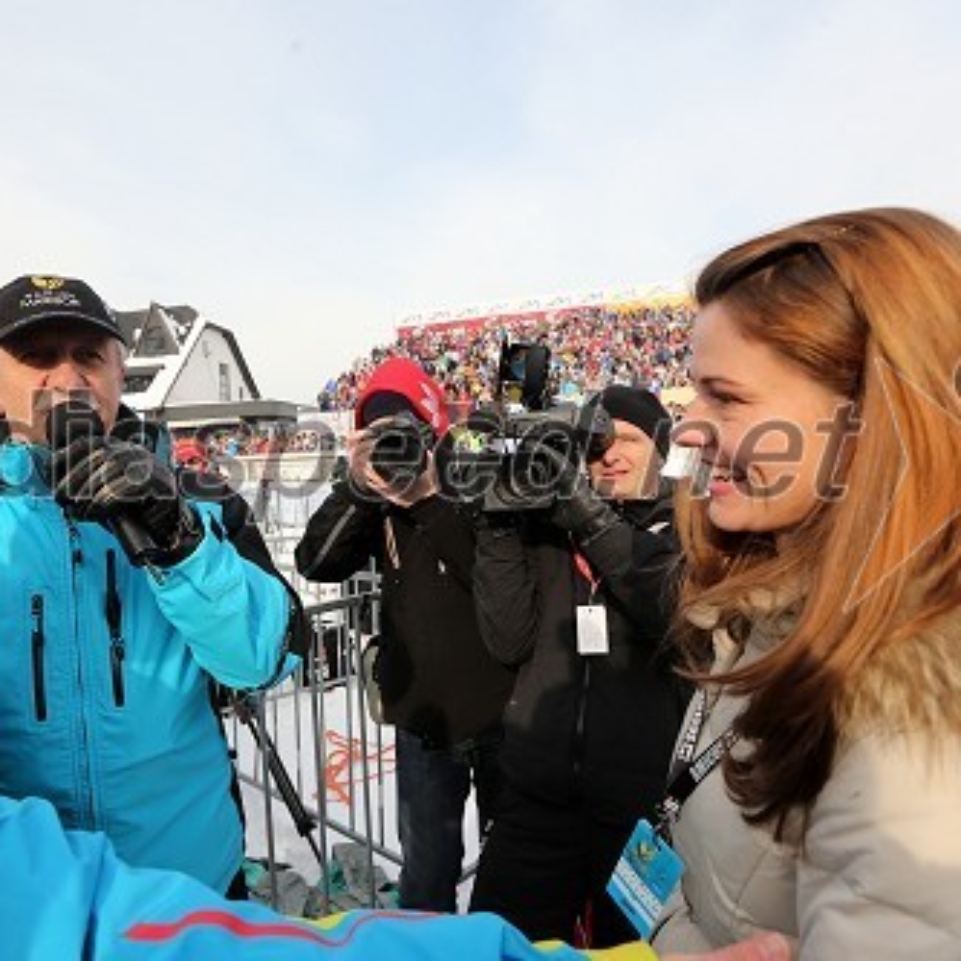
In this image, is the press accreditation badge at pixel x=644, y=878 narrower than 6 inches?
yes

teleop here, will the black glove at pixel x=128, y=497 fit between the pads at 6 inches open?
yes

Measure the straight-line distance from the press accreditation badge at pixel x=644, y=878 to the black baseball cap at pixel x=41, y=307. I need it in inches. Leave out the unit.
43.4

